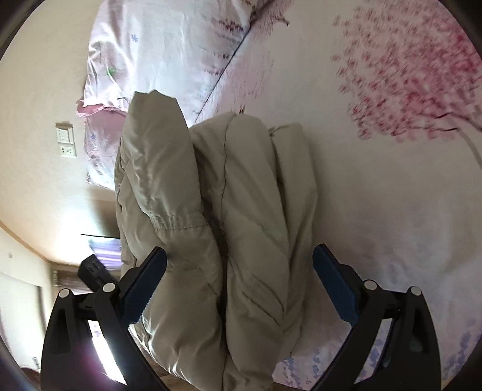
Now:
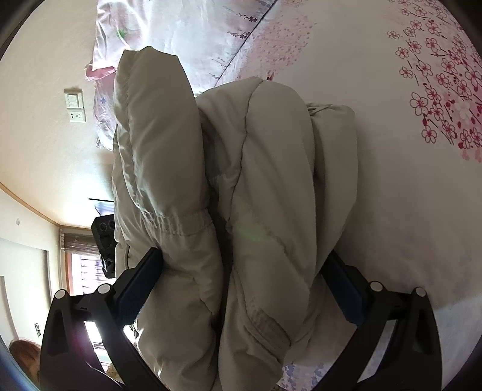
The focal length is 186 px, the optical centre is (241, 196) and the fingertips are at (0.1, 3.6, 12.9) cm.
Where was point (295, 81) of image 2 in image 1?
[261, 111]
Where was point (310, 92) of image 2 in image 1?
[273, 119]
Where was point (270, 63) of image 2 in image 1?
[241, 97]
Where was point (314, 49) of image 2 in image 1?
[276, 82]
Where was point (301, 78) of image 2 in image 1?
[266, 108]
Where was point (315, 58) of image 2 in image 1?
[276, 90]
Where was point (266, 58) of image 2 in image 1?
[238, 92]
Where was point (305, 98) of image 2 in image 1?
[267, 124]
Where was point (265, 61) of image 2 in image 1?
[237, 95]
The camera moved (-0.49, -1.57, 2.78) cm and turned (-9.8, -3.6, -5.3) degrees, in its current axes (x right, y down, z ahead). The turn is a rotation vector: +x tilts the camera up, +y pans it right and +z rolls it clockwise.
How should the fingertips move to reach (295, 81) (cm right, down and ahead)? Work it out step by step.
Same point in image 1: (261, 111)
Lens distortion: too large to triangulate
Depth by eye ≈ 13.8 cm
Right of the camera ≈ 4.9 cm
Down from the camera ≈ -10.3 cm
From the fingertips = (right, down, depth) - fingertips = (4.9, -10.3, 13.8) - (0.1, 3.6, 12.9) = (4.8, -13.9, 0.9) cm
Between the fingers? no
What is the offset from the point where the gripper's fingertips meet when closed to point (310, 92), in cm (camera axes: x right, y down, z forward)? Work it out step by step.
Same point in image 1: (273, 119)
Lens distortion: too large to triangulate
Depth by eye ≈ 12.3 cm
Right of the camera ≈ 5.5 cm
Down from the camera ≈ -8.2 cm
From the fingertips = (right, down, depth) - fingertips = (5.5, -8.2, 12.3) - (0.1, 3.6, 12.9) = (5.4, -11.8, -0.6) cm
Between the fingers? no
